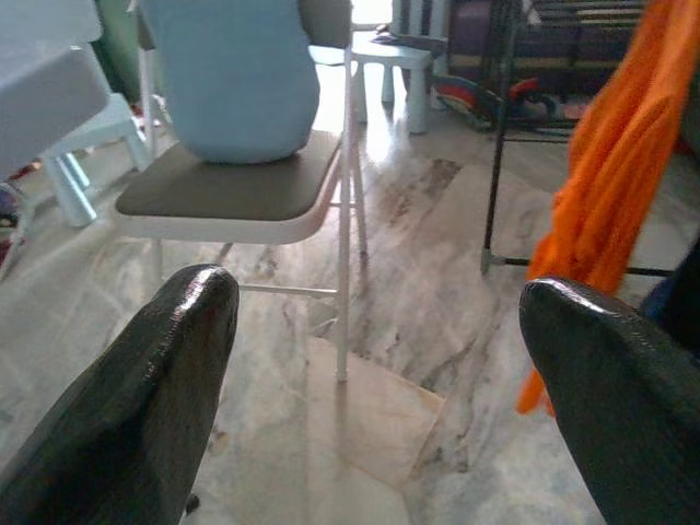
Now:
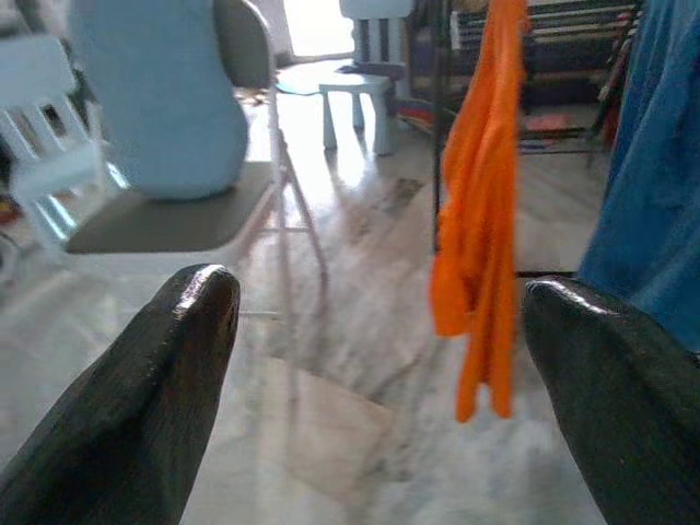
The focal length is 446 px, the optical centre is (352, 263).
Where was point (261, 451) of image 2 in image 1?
[311, 434]
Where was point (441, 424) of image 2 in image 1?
[497, 415]
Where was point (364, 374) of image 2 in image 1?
[414, 359]
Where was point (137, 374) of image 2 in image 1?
on the gripper
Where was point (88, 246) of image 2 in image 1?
[139, 207]
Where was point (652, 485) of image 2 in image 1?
on the gripper
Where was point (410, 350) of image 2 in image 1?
[460, 337]
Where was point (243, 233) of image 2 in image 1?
[316, 205]
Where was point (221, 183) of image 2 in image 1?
[288, 149]
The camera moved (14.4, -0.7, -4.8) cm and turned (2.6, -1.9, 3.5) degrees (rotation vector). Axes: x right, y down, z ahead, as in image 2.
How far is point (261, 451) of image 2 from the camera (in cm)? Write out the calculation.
In image 1: (311, 434)
Lens distortion: small
Corrected for the turn = (311, 434) rotated by (-2.6, 1.9, -3.5) degrees = (337, 459)
Disparity in x = 337 - 261 = 76 px
Pixels from centre = 337 - 352 = -15 px
Depth = (focal length · move right - pixels from centre · move ahead) / disparity = (446 · 14.4 - (-15) · (-4.8)) / 76 = (6422.4 - 72) / 76 = 6350.4 / 76 = 83.6 cm
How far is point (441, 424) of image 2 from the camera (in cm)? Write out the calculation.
In image 1: (497, 415)
Lens distortion: small
Corrected for the turn = (497, 415) rotated by (-2.6, 1.9, -3.5) degrees = (526, 430)
Disparity in x = 526 - 441 = 85 px
Pixels from centre = 526 - 352 = 174 px
Depth = (focal length · move right - pixels from centre · move ahead) / disparity = (446 · 14.4 - 174 · (-4.8)) / 85 = (6422.4 - (-835.2)) / 85 = 7257.6 / 85 = 85.4 cm
